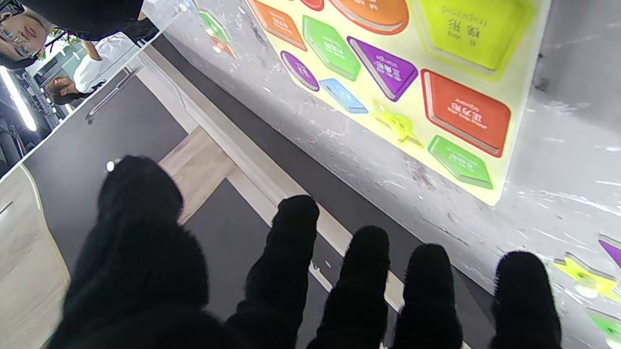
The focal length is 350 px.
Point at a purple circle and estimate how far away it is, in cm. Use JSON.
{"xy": [298, 70], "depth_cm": 29.8}
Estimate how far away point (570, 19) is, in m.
0.107
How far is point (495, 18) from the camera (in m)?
0.125
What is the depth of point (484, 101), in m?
0.163
